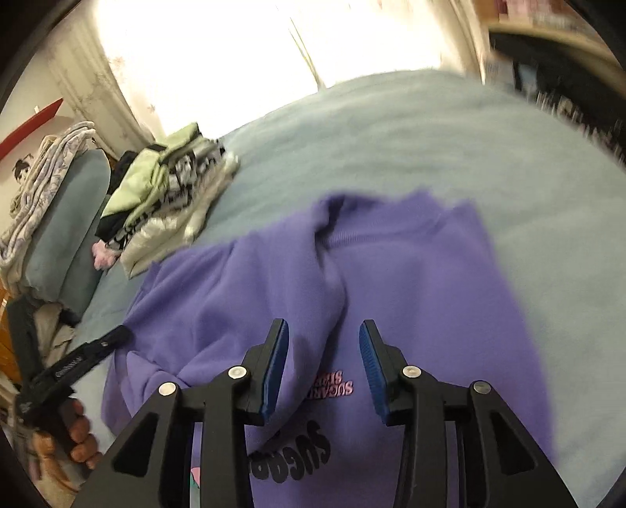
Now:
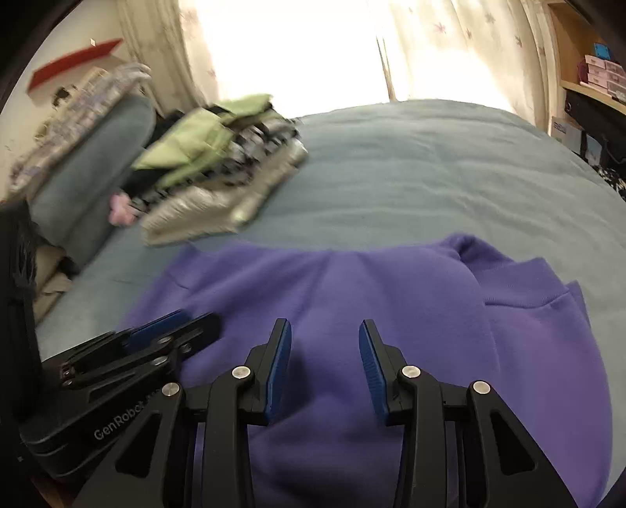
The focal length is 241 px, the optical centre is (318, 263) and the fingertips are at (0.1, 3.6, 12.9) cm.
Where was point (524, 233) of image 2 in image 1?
[426, 174]
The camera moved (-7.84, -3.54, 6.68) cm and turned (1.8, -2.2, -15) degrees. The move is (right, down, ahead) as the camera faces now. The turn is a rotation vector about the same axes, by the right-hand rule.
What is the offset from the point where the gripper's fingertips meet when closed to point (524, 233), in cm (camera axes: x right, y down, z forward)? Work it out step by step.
Match in image 1: (426, 174)
Lens distortion: too large to triangulate
Estimated depth ≈ 21.0 cm
Right of the camera ≈ 24.8 cm
Down from the camera ≈ -3.6 cm
From the fingertips = (right, down, depth) - fingertips = (24.8, -3.6, 21.0) - (0.1, 3.6, 12.9) = (24.7, -7.2, 8.1) cm
Would the fingertips close on that exact spot? no
